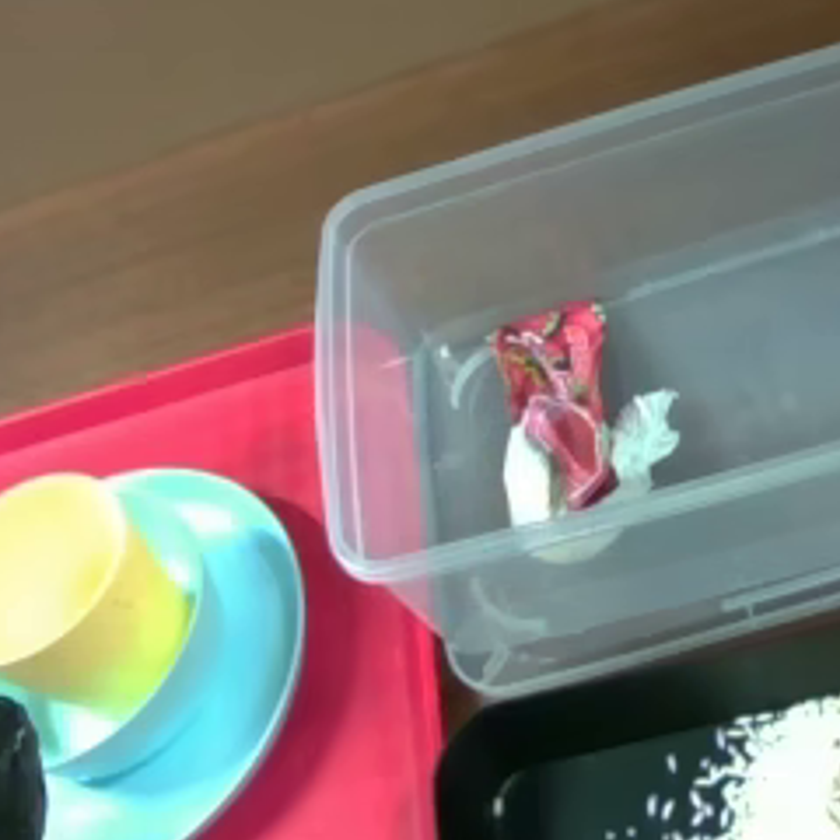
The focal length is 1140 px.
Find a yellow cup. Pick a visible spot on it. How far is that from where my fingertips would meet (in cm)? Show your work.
Where the fingertips would meet: pixel (581, 756), depth: about 9.5 cm
Yellow cup: pixel (54, 600), depth: about 40.7 cm
Forward = object depth - fingertip depth = 40.7 - 9.5 = 31.2 cm
Right of the fingertips: about -19.0 cm
Down from the fingertips: about 5.9 cm
Total distance = sqrt(forward^2 + right^2 + down^2) = sqrt(31.2^2 + (-19.0)^2 + 5.9^2) = 37.0 cm
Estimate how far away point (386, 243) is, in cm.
47.8
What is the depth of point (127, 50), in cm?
64.4
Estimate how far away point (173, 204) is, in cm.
66.5
